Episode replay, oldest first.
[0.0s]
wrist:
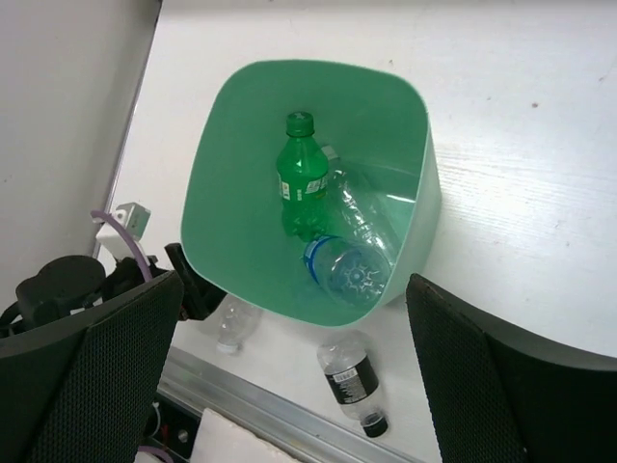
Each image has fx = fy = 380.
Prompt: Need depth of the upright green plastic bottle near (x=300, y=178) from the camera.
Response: 0.432 m.

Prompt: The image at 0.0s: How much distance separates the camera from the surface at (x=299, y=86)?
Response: Estimated at 0.360 m.

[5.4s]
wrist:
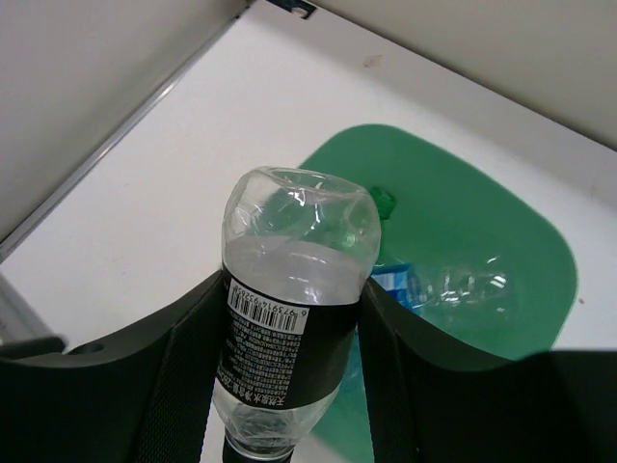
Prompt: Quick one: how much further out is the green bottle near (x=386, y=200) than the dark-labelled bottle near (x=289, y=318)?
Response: 0.218 m farther.

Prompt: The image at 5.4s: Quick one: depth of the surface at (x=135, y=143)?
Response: About 0.638 m from the camera.

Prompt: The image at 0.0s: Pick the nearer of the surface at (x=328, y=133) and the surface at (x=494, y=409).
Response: It looks like the surface at (x=494, y=409) is nearer.

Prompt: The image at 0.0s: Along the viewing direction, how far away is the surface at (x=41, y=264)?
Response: The depth is 0.740 m.

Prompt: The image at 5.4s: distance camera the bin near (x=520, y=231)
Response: Roughly 0.258 m from the viewpoint.

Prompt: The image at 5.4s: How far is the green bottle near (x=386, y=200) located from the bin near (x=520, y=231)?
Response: About 0.113 m apart.

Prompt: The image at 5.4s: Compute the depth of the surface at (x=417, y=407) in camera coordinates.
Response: The depth is 0.064 m.

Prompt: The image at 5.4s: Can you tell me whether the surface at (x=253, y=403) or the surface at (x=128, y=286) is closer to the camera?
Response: The surface at (x=253, y=403) is nearer.

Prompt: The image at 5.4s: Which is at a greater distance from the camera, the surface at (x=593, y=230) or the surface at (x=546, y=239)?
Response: The surface at (x=593, y=230) lies farther out.

